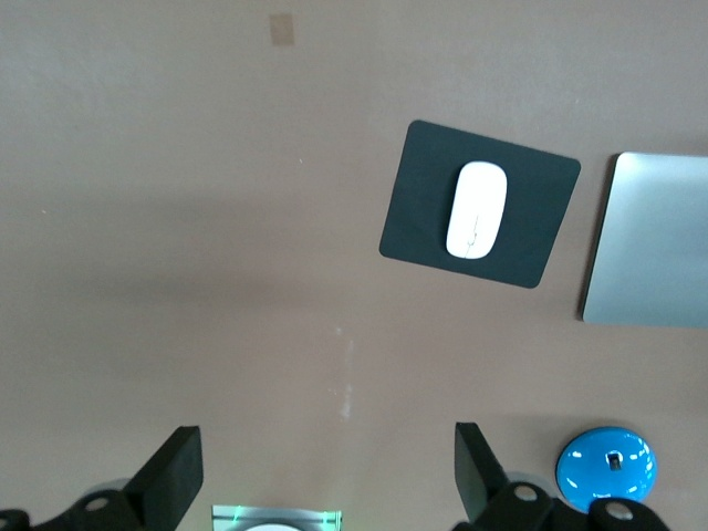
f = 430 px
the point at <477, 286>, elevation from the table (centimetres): 0
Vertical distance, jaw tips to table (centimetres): 37
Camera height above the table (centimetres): 51
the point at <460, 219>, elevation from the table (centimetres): 2
